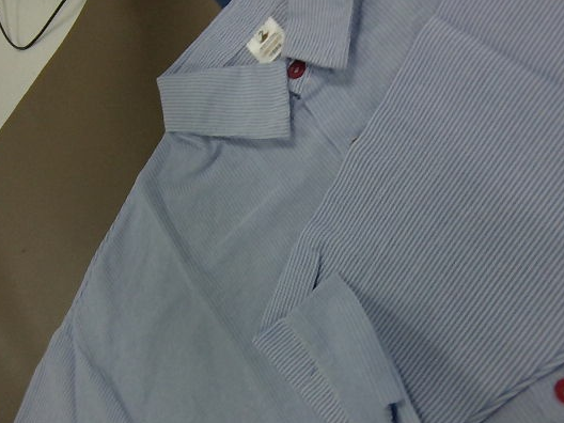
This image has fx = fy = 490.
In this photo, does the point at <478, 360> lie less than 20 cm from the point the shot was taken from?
nope
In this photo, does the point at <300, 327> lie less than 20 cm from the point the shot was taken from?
nope
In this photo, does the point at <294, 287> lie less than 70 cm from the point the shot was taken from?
yep
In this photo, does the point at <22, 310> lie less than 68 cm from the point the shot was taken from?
yep
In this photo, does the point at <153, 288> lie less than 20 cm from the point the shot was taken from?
nope
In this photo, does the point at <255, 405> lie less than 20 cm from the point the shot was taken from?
nope
